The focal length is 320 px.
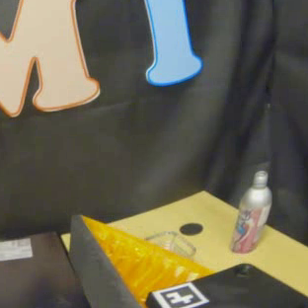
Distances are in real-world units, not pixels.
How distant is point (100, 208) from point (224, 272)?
73.9cm

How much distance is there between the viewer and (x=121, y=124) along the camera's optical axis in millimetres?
749

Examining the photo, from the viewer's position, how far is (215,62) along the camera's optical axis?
812 millimetres

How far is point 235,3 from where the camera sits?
79.3cm

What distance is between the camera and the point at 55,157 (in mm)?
704

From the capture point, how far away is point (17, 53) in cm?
57.3

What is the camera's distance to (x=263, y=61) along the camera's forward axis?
93.3 centimetres

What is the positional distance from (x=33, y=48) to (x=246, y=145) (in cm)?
72.0

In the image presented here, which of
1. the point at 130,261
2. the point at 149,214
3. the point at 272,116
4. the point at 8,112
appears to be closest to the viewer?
the point at 130,261

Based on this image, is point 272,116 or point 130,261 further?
point 272,116

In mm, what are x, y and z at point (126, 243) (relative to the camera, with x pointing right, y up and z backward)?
(-8, -42, -130)

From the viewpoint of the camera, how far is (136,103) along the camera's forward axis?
749 millimetres

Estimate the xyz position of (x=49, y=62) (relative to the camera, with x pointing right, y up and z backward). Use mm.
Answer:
(-208, 215, -613)

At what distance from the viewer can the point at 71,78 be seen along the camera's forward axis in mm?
648

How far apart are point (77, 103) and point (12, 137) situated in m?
0.166

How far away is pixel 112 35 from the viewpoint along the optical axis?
66.4cm

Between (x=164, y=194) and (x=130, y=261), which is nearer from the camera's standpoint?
(x=130, y=261)

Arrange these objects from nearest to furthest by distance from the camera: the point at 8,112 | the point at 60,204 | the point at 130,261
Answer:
the point at 130,261
the point at 8,112
the point at 60,204

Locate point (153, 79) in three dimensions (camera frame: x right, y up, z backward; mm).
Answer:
(4, 193, -744)

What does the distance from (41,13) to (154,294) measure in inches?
25.41

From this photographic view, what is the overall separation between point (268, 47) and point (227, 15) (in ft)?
0.720

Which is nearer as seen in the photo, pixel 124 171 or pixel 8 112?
pixel 8 112

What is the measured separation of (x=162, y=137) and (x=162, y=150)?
0.038 m
